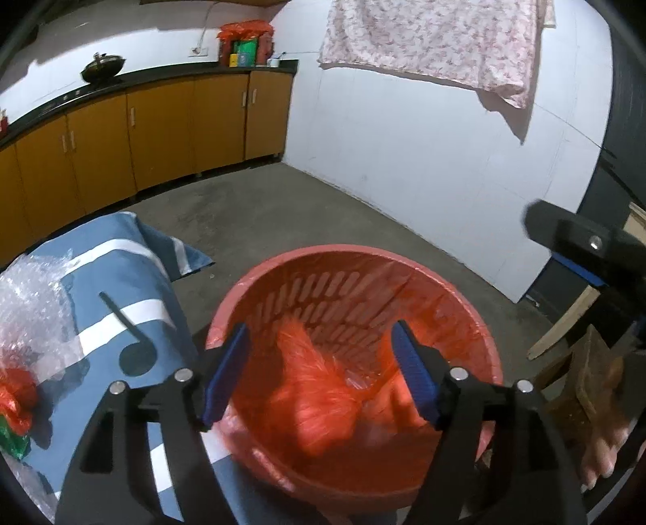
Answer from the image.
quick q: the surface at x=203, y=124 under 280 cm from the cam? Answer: yes
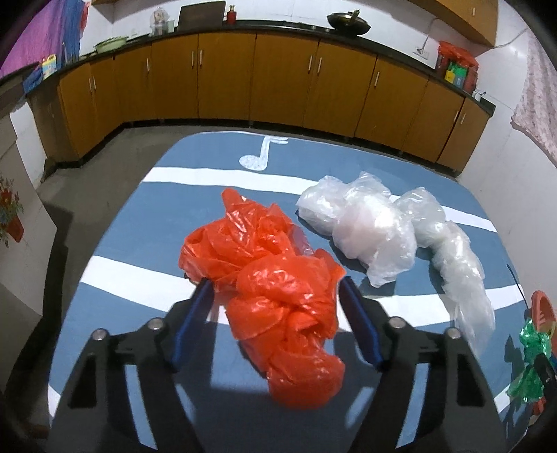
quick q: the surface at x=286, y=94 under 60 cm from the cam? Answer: no
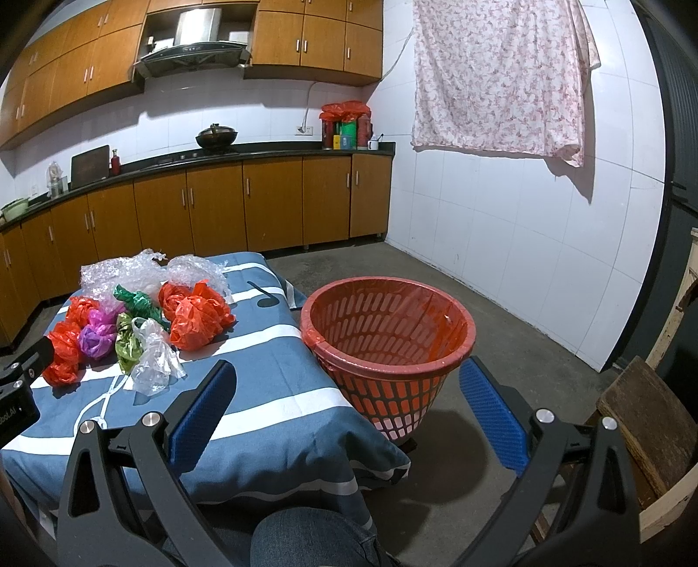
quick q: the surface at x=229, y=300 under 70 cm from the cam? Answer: yes
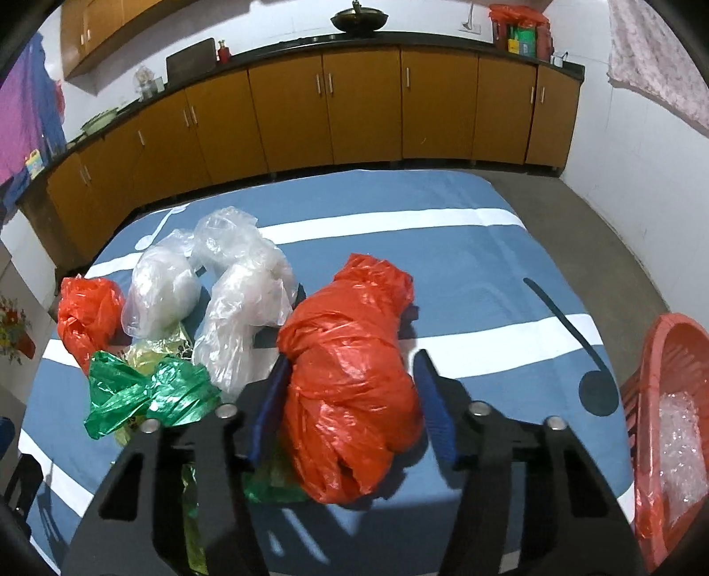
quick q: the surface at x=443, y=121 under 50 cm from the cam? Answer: no
